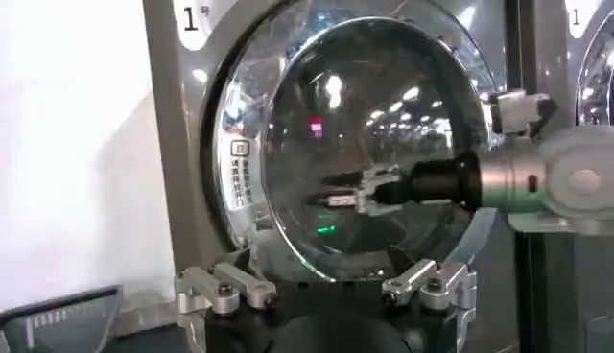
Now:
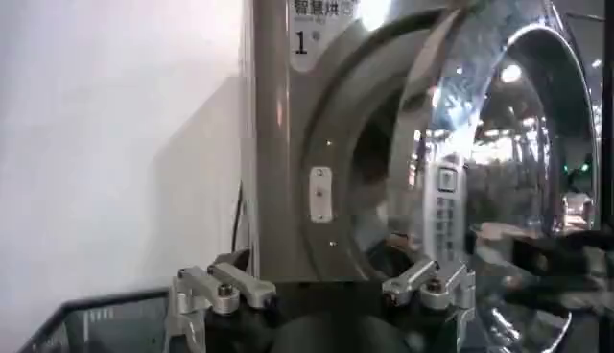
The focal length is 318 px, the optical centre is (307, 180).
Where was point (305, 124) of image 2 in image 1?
[203, 102]
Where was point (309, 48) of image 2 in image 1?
[199, 24]
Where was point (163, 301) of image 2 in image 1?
[113, 299]
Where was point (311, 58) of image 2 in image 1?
[202, 34]
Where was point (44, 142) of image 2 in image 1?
out of view
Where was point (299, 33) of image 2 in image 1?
[188, 8]
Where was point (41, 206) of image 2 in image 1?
out of view
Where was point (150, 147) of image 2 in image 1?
[88, 144]
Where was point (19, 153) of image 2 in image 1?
out of view
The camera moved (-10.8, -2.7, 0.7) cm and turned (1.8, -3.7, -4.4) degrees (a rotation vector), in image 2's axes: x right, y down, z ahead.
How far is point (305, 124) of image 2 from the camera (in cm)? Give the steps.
In image 1: (203, 102)
Lens distortion: small
Without the rotation = (203, 102) rotated by (-1.8, 3.7, 4.4) degrees = (232, 107)
Disparity in x = 232 - 305 = -73 px
Pixels from centre = 232 - 307 = -75 px
Depth = (focal length × move right - pixels from centre × move ahead) / disparity = (318 × (-10.8) - (-75) × 0.7) / (-73) = (-3434.4 - (-52.5)) / (-73) = -3381.9 / (-73) = 46.3 cm
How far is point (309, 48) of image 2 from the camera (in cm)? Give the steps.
In image 1: (199, 24)
Lens distortion: small
Without the rotation = (199, 24) rotated by (-1.8, 3.7, 4.4) degrees = (234, 32)
Disparity in x = 234 - 309 = -75 px
Pixels from centre = 234 - 307 = -73 px
Depth = (focal length × move right - pixels from centre × move ahead) / disparity = (318 × (-10.8) - (-73) × 0.7) / (-75) = (-3434.4 - (-51.1)) / (-75) = -3383.3 / (-75) = 45.1 cm
